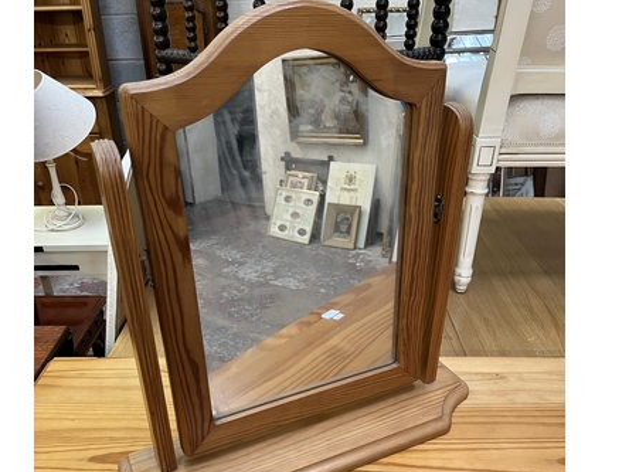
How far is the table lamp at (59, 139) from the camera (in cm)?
123.6
